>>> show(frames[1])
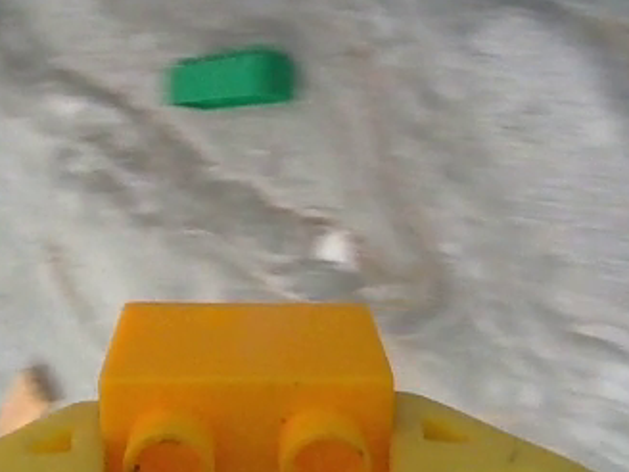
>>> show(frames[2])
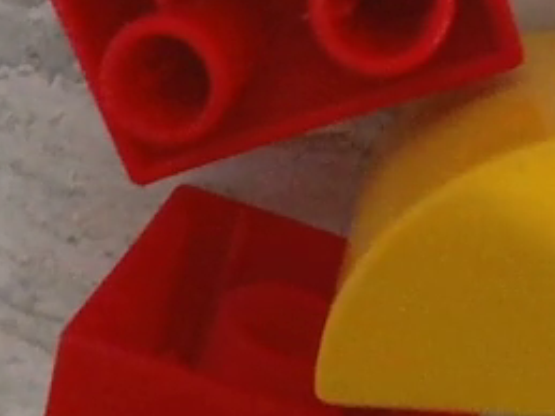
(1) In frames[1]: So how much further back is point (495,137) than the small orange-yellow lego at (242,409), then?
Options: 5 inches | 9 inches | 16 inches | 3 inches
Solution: 9 inches
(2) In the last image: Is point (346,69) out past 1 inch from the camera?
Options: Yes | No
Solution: Yes
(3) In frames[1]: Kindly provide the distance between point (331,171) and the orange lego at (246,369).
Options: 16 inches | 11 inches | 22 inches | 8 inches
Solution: 11 inches
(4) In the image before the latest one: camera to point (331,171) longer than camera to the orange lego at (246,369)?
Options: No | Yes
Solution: Yes
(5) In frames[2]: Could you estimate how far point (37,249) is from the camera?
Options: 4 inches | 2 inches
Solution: 4 inches
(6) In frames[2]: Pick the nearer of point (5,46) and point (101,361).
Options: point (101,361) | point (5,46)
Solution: point (101,361)
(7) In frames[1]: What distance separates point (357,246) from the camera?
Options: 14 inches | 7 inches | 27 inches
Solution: 14 inches
